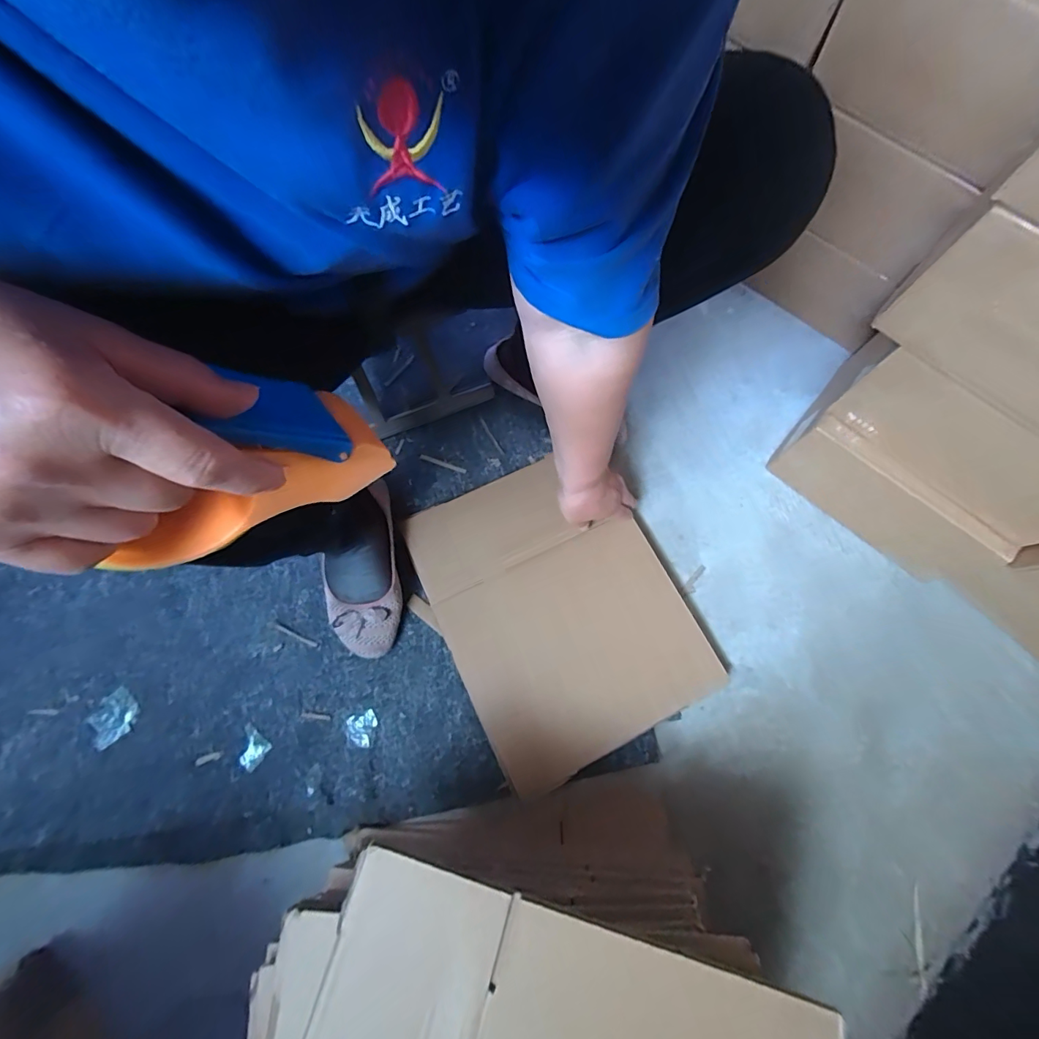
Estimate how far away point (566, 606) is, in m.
0.58
